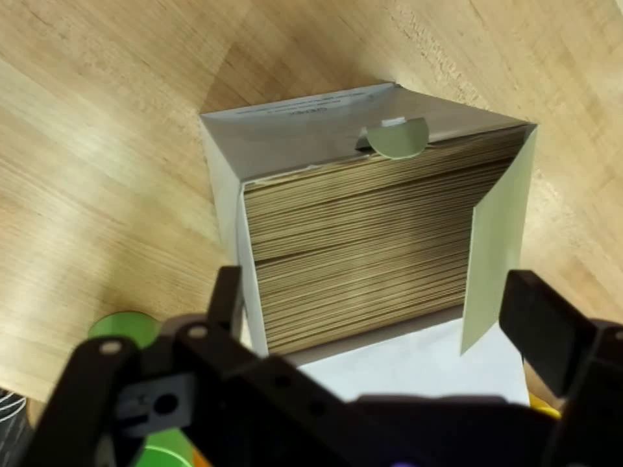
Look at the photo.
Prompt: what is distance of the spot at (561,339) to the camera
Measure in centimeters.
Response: 13.1 centimeters

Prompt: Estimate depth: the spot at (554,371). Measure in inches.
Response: 5.3 inches

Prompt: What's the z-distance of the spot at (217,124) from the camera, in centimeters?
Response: 32.5 centimeters

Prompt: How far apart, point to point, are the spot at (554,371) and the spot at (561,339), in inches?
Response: 0.4 inches

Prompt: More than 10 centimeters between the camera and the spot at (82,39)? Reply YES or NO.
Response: YES

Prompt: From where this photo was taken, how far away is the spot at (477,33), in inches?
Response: 15.3 inches

